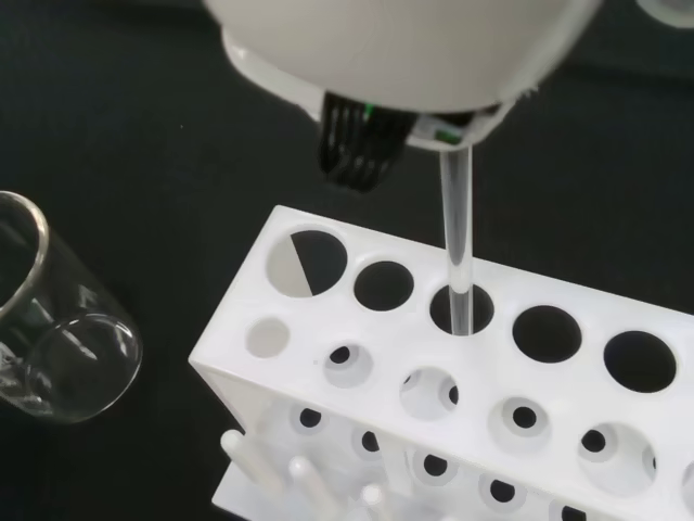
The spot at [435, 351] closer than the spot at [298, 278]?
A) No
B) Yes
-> B) Yes
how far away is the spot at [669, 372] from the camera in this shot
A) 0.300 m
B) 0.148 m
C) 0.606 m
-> A) 0.300 m
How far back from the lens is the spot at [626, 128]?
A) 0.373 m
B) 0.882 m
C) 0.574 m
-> A) 0.373 m
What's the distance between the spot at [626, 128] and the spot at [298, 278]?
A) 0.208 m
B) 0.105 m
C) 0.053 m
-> A) 0.208 m
